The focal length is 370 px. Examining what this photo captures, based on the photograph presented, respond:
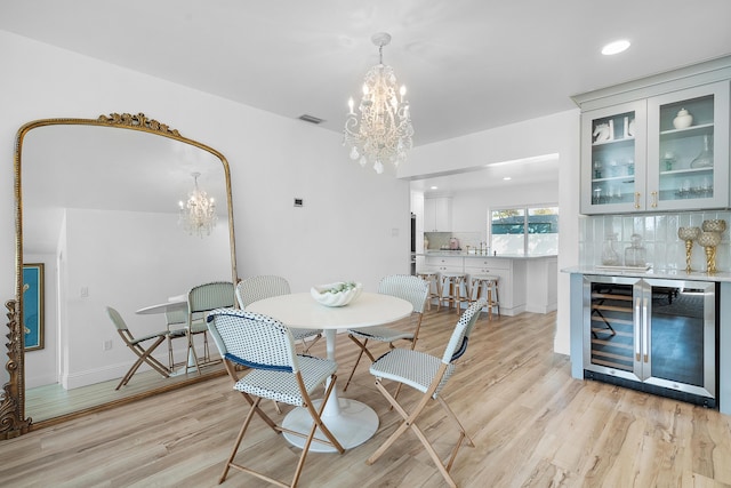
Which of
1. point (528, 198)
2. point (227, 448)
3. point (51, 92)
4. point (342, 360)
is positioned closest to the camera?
point (227, 448)

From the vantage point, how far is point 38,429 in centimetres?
231

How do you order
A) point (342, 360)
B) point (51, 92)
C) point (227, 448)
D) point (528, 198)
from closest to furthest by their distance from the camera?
point (227, 448), point (51, 92), point (342, 360), point (528, 198)

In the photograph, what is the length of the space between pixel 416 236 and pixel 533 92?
5395mm

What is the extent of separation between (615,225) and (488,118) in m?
1.65

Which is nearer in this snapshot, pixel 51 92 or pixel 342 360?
pixel 51 92

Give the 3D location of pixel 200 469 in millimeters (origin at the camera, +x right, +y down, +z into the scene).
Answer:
(-854, 1165, 1905)

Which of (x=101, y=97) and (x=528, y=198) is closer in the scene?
(x=101, y=97)

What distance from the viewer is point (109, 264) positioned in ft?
8.86

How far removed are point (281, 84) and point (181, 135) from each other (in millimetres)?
980

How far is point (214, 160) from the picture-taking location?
3371mm

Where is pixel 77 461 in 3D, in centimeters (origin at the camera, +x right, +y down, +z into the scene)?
(-155, 117, 198)

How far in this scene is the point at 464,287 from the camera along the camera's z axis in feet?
19.4

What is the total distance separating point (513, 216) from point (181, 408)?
7.54 m

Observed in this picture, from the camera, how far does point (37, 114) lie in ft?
8.23

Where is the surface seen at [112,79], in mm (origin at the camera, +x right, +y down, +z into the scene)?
(-1937, -1259, 2818)

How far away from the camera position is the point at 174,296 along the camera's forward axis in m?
3.03

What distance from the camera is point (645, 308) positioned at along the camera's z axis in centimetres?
276

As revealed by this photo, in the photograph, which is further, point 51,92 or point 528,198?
point 528,198

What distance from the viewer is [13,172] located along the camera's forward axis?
242 centimetres

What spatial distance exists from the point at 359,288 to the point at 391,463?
3.28 ft

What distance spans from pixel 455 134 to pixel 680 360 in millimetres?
3128

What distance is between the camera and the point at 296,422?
232 cm
